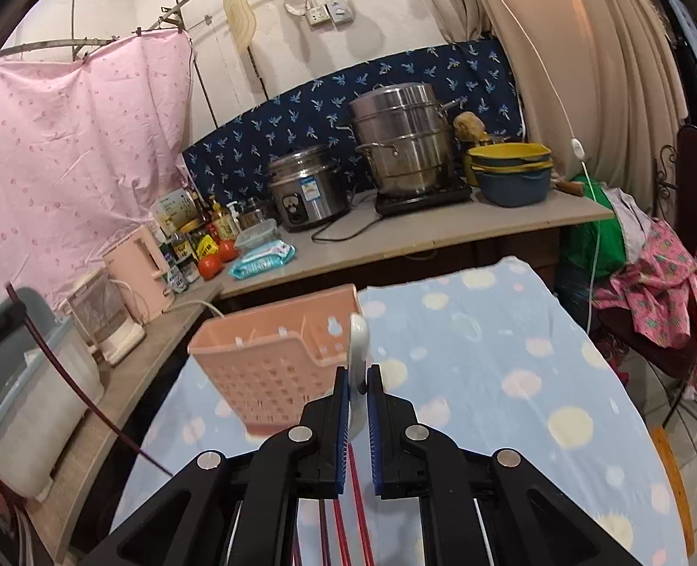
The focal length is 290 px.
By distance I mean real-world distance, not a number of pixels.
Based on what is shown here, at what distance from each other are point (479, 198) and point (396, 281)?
1.198 feet

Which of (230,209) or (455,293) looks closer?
(455,293)

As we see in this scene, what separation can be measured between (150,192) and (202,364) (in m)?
1.097

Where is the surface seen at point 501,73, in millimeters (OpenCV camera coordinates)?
(545, -786, 771)

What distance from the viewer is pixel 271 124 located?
3.469 feet

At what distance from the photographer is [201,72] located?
3.345ft

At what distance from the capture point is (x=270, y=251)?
77.9 centimetres

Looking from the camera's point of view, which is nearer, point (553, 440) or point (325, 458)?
point (325, 458)

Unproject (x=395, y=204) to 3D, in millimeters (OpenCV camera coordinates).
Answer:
(132, -224, 808)

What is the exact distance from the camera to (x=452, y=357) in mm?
357

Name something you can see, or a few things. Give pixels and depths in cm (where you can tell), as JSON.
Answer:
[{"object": "pink basket", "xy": [271, 364], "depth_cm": 27.0}, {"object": "counter", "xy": [404, 236], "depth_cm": 68.8}, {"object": "steel steamer", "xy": [402, 145], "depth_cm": 72.2}, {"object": "rice cooker", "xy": [307, 190], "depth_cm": 90.3}, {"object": "pink kettle", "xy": [140, 269], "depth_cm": 66.8}, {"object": "plastic bin", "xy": [37, 402]}]

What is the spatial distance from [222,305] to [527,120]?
1182 mm

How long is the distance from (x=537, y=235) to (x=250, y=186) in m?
1.147

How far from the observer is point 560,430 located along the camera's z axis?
212 mm

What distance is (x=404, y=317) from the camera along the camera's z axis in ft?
1.504

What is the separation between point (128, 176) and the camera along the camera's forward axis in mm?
865

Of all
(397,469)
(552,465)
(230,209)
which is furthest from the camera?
(230,209)

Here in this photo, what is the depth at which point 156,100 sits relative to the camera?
895 mm
